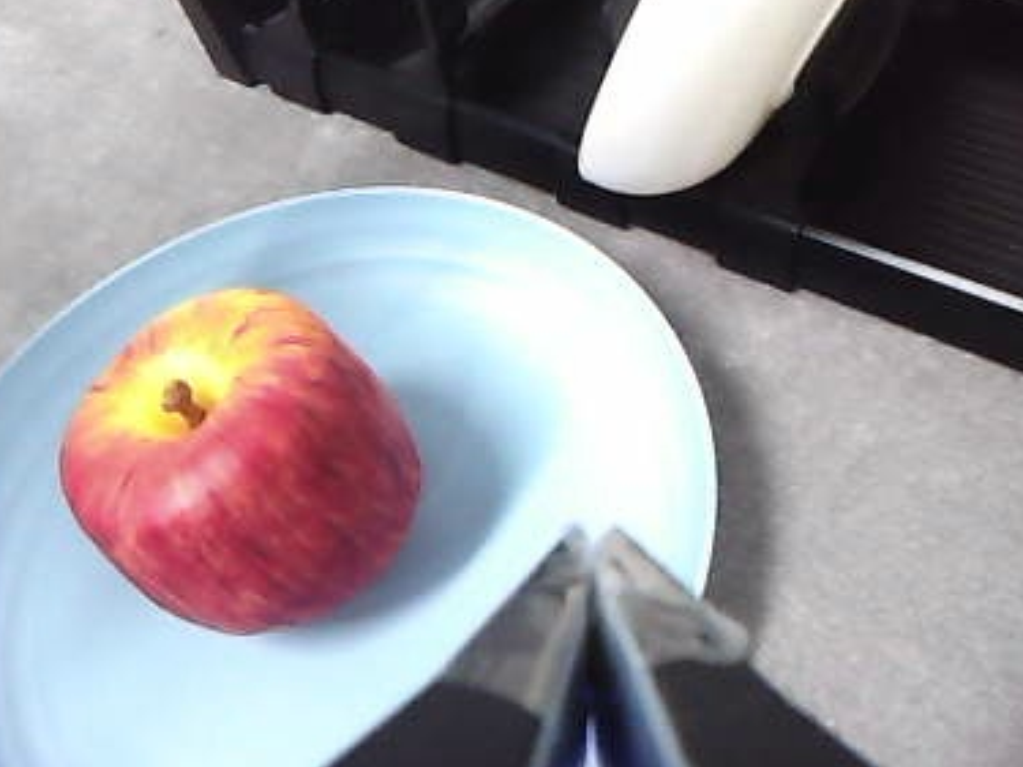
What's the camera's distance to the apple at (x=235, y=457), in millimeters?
243 mm or so.
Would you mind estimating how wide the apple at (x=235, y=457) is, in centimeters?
About 7.4 cm across.
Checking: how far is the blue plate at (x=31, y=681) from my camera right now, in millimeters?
Estimated at 293 mm.
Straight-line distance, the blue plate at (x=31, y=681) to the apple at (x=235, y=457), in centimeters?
Straight line: 9.8 cm.
